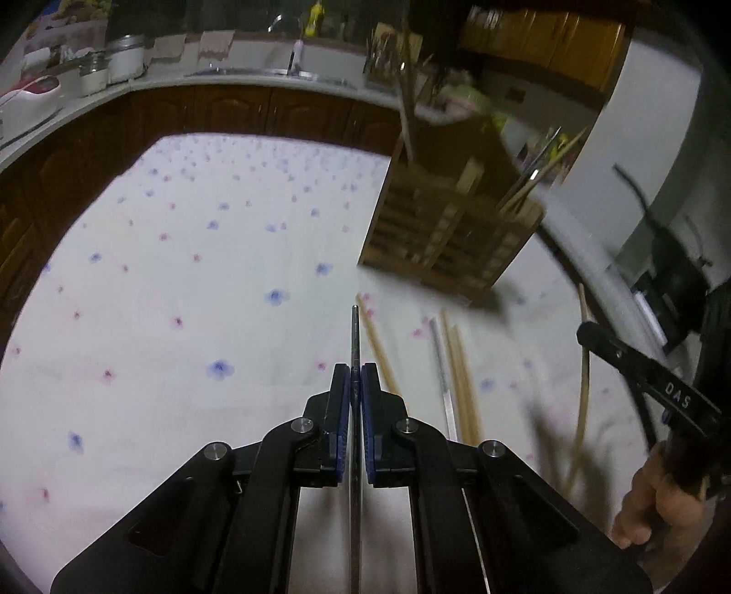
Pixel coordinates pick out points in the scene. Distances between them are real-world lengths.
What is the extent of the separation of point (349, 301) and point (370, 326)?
3.1cm

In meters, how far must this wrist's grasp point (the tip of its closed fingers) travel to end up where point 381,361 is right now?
0.09

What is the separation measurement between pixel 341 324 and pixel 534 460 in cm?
21.6

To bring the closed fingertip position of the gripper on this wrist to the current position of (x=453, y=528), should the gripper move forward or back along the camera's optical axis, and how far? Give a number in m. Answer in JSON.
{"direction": "back", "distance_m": 0.091}

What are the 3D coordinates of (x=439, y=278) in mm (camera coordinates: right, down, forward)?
(89, -23, 276)

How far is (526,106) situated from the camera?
1.04 meters

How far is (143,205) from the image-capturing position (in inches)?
10.13

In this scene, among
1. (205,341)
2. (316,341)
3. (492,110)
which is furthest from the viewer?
(492,110)

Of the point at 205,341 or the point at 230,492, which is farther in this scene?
the point at 205,341

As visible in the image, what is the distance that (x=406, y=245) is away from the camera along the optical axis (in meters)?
0.26

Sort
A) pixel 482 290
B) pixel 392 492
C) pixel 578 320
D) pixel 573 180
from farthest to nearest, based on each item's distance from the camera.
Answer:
pixel 573 180 → pixel 578 320 → pixel 482 290 → pixel 392 492

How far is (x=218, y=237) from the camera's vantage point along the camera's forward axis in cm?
25.7

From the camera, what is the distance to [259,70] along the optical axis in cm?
108.7

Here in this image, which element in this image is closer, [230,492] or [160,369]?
[230,492]

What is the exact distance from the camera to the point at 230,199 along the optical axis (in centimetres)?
30.4

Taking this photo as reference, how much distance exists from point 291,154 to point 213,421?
432mm

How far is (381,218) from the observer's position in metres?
0.24

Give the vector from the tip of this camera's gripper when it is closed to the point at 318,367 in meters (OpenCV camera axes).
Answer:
(-0.024, 0.014, 0.068)

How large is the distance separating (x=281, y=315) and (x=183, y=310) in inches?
3.18

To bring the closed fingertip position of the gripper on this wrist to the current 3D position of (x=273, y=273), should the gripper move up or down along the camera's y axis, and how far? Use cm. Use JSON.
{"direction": "up", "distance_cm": 5.9}

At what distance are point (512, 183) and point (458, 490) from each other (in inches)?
11.34

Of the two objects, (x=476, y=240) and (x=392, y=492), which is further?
(x=476, y=240)

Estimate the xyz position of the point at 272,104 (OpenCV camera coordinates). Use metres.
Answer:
(-0.330, -0.818, 0.937)

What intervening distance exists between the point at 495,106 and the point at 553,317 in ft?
5.43

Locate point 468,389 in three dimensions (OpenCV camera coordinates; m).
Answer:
(0.099, 0.076, 0.219)

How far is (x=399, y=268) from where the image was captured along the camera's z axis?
27.9cm

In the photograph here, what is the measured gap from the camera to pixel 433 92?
1223 millimetres
